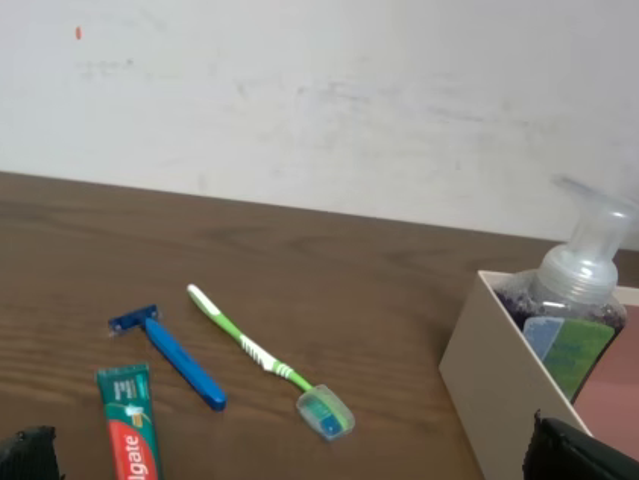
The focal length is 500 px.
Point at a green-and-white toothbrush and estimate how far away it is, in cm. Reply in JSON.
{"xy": [321, 407], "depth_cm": 32.0}
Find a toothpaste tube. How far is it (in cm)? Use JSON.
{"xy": [122, 382], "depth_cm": 31.8}
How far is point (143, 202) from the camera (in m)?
0.573
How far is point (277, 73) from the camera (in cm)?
54.2
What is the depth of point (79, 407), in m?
0.308
